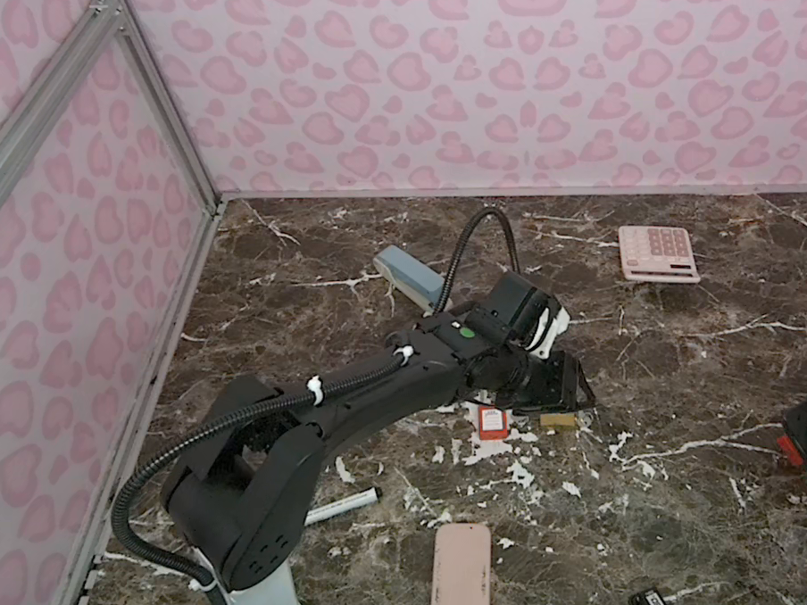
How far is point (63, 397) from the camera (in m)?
0.874
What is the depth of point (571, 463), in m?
0.908
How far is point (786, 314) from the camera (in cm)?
106.1
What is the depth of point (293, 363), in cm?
100.8
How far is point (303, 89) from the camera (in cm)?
109.6
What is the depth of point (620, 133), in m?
1.174
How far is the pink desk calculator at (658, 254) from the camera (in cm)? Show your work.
Opposite edges: (621, 251), (696, 257)
Real size ~ 12.6 cm
Apparent size = sqrt((696 - 621)**2 + (257 - 251)**2) = 75 px
Focal length ~ 670 px
Depth = focal length * real size / apparent size = 670 * 12.6 / 75 = 112.6 cm
